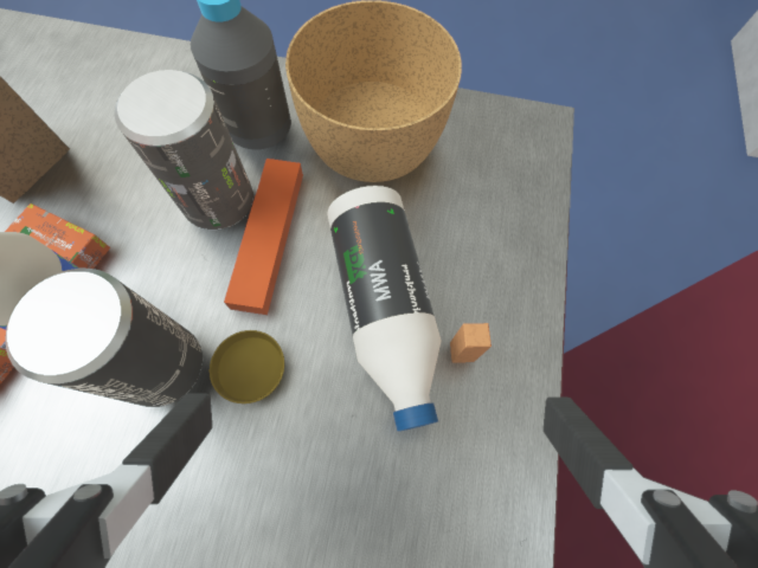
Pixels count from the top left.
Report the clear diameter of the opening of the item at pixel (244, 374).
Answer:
2 inches
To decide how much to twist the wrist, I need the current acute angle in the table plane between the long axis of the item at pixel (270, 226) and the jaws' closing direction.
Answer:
82 degrees
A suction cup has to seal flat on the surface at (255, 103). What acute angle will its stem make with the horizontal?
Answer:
0 degrees
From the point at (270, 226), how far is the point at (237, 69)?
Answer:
5 inches
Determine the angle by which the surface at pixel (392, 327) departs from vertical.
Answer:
82 degrees
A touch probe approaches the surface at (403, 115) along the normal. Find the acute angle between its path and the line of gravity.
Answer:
0 degrees
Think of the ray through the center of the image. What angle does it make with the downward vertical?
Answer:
22 degrees
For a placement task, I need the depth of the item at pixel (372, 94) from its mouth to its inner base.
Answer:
3 inches
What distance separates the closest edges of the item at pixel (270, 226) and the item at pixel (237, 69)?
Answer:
1 inch
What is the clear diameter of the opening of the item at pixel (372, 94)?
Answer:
6 inches
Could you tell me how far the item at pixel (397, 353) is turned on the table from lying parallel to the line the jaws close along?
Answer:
77 degrees
